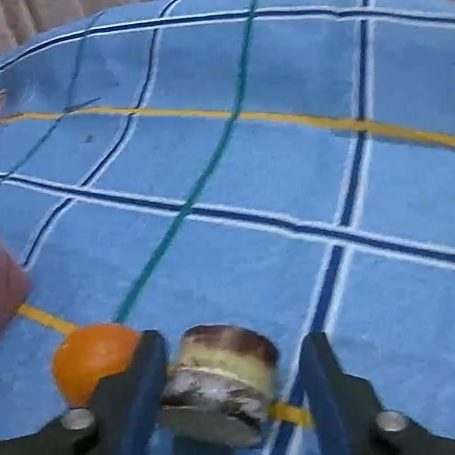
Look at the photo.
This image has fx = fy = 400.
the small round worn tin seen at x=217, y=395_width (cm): 3
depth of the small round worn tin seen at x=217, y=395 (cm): 10
